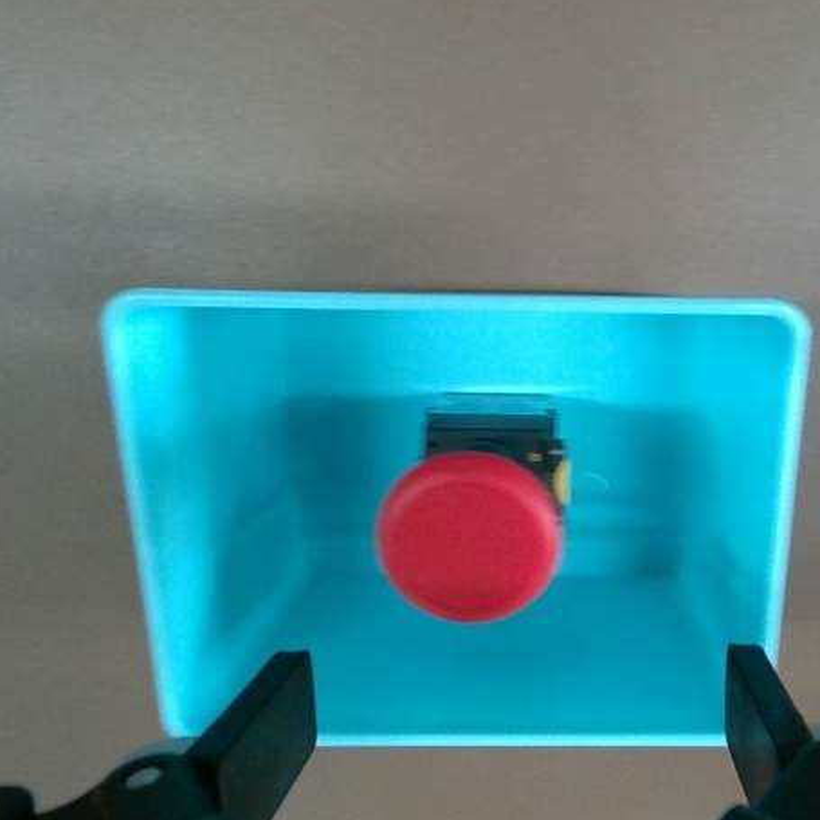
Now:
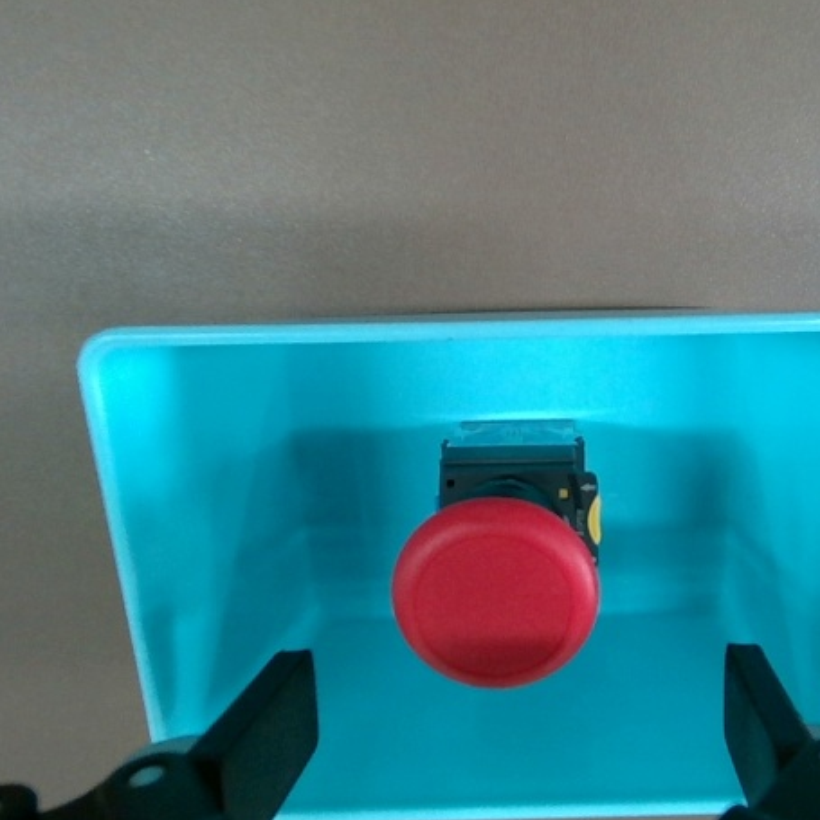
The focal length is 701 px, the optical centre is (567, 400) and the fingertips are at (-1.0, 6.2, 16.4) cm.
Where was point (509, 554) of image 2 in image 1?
[484, 503]
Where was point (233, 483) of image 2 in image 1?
[234, 440]
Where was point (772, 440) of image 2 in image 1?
[722, 418]
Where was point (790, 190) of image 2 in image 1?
[753, 190]
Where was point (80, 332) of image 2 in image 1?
[92, 296]
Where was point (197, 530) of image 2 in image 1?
[201, 480]
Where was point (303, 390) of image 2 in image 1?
[300, 357]
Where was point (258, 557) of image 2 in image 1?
[255, 510]
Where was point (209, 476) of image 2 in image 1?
[214, 431]
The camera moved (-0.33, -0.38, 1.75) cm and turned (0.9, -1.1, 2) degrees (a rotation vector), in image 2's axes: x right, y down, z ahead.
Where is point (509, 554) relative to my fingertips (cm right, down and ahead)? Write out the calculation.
Match in image 1: (484, 503)
Lens distortion: small
Corrected for the turn = (484, 503) rotated by (-0.9, 1.1, -2) degrees = (501, 517)
Parallax in y = 517 - 554 = -37 px
Pixels from centre = 517 - 400 = 117 px
Depth = (focal length × move down - pixels from centre × move ahead) / parallax = (701 × (-0.38) - 117 × 1.75) / (-37) = (-266.38 - 204.75) / (-37) = -471.13 / (-37) = 12.7 cm
Right of the camera = (x - centre x) × depth / focal length = (509 - 567) × 12.7 / 701 = -1.1 cm
Down from the camera = (y - centre y) × depth / focal length = (554 - 400) × 12.7 / 701 = 2.8 cm
Offset = (right, down, depth) - fingertips = (-1.1, 2.8, 12.7) - (-1.0, 6.2, 16.4) = (-0.1, -3.4, -3.7) cm
Between the fingers? no
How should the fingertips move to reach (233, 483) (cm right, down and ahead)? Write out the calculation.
Match in image 1: (234, 440)
Lens distortion: small
Corrected for the turn = (234, 440) rotated by (-0.9, 1.1, -2) degrees = (252, 462)
Parallax in y = 462 - 483 = -21 px
Pixels from centre = 462 - 400 = 62 px
Depth = (focal length × move down - pixels from centre × move ahead) / parallax = (701 × (-0.38) - 62 × 1.75) / (-21) = (-266.38 - 108.5) / (-21) = -374.88 / (-21) = 17.9 cm
Right of the camera = (x - centre x) × depth / focal length = (233 - 567) × 17.9 / 701 = -8.5 cm
Down from the camera = (y - centre y) × depth / focal length = (483 - 400) × 17.9 / 701 = 2.1 cm
Offset = (right, down, depth) - fingertips = (-8.5, 2.1, 17.9) - (-1.0, 6.2, 16.4) = (-7.5, -4.1, 1.5) cm
Between the fingers? no
